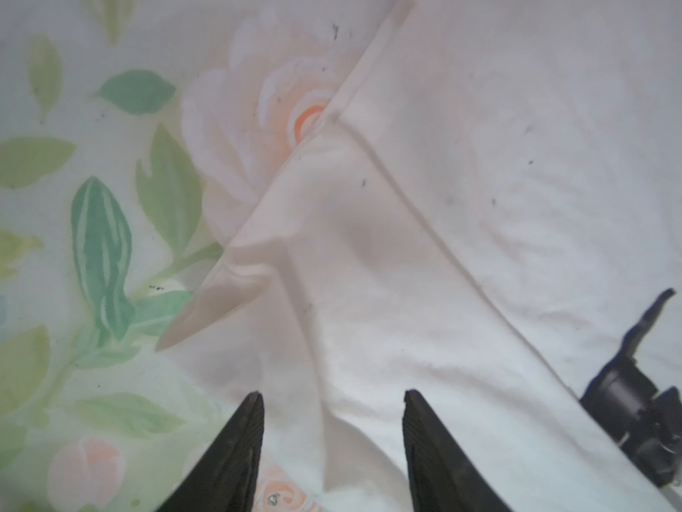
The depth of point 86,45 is 10 cm.
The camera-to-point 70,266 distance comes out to 12 cm.
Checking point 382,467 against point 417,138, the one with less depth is point 417,138.
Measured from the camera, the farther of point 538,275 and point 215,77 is point 538,275.
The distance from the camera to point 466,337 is 15 cm.
